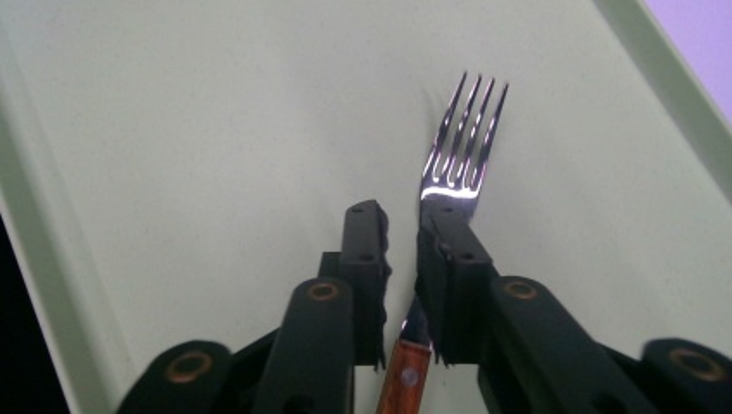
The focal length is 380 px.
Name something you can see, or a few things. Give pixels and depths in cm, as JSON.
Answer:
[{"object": "fork", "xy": [451, 197], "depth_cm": 15.6}, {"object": "tray", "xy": [173, 130], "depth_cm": 15.6}]

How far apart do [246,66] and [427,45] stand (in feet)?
0.266

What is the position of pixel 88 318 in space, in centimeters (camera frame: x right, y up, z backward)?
(-10.4, -4.2, -14.0)

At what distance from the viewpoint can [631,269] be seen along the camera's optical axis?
154 mm

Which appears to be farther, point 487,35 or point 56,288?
point 487,35

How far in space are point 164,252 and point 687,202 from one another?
218mm

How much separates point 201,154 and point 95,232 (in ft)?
0.165

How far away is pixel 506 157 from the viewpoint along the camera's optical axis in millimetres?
161

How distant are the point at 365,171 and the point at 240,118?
57 millimetres

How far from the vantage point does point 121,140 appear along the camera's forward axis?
6.08 inches

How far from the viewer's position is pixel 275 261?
0.148 m

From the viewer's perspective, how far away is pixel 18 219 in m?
0.140

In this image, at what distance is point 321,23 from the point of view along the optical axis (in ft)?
0.555

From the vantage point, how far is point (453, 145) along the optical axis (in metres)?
0.161

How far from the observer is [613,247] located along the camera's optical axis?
0.155 m

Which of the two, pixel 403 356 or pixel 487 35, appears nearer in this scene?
pixel 403 356

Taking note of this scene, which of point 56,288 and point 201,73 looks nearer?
point 56,288

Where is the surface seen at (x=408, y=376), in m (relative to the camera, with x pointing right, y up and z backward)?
(0.015, -0.061, -0.135)
